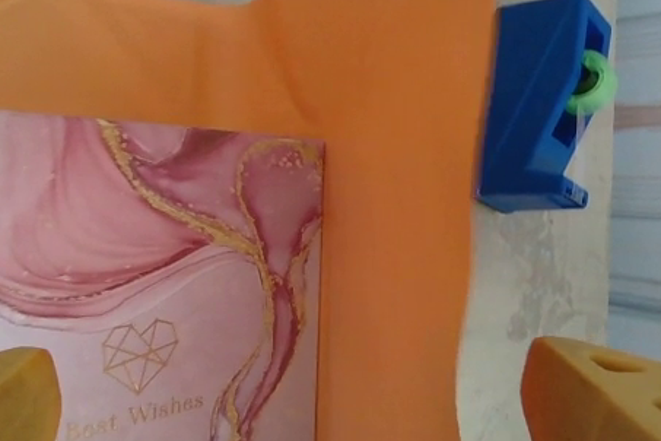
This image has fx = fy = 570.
Measured horizontally, which side edge of the photo is a shorter distance from the green roll: right or left?
Answer:
right
Suppose a hand presses on the camera-view right side of the green roll and shoves it sideways; will the green roll go toward the gripper or away from the gripper?
Answer:
toward the gripper
